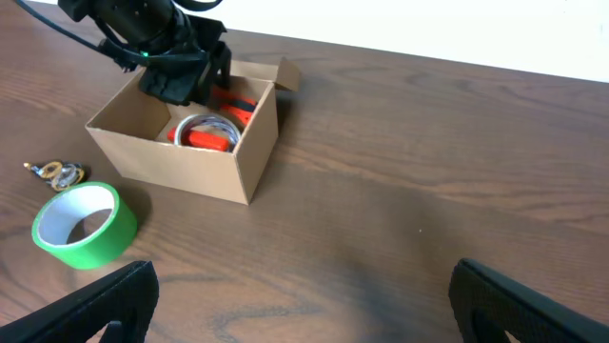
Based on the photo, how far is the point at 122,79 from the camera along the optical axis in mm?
583

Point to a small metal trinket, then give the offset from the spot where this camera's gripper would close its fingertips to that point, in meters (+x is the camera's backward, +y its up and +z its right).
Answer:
(57, 171), offset (-0.338, 0.032, -0.345)

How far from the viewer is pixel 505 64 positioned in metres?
0.60

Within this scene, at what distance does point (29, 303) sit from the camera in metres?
0.33

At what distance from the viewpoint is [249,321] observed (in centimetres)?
31.5

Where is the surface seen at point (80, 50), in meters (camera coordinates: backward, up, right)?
(-0.653, 0.256, -0.473)

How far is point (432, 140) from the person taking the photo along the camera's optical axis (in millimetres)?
474

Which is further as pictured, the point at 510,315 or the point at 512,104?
the point at 512,104

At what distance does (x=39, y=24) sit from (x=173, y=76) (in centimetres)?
68.4

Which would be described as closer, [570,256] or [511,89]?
[570,256]

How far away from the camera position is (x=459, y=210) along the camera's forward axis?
0.40m

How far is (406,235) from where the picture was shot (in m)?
0.37

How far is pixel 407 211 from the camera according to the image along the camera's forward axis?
39.5 cm

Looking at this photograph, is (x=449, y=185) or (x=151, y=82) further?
(x=449, y=185)

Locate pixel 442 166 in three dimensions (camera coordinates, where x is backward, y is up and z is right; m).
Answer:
(-0.442, 0.006, 0.203)

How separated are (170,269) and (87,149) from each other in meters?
0.26

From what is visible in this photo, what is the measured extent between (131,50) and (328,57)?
413mm

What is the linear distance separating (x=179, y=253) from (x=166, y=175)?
100mm
